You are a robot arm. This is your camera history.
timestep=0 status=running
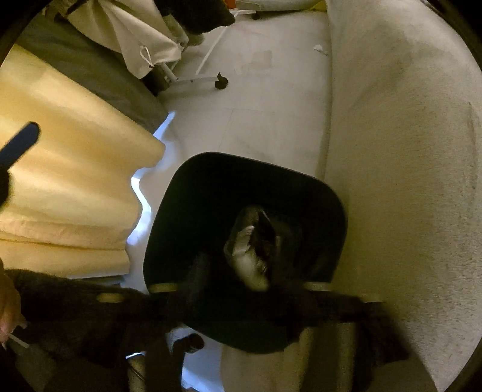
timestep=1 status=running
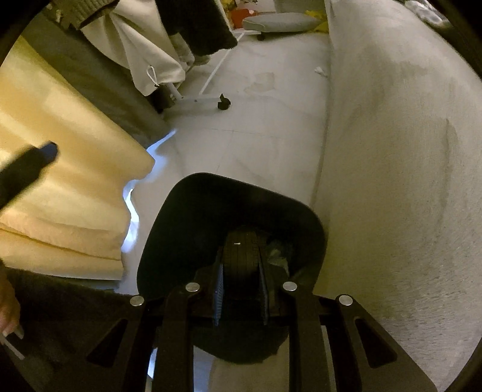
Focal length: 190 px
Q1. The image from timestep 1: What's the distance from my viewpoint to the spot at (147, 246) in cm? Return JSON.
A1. {"estimate_cm": 23.6}

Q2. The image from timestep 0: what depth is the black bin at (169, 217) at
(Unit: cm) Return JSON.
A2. {"estimate_cm": 23.7}

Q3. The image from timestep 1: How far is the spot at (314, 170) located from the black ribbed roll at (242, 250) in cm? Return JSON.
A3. {"estimate_cm": 45.5}

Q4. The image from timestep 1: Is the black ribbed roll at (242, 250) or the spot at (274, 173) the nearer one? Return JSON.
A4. {"estimate": "black ribbed roll at (242, 250)"}

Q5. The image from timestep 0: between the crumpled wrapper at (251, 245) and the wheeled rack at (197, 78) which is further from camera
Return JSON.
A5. {"estimate": "wheeled rack"}

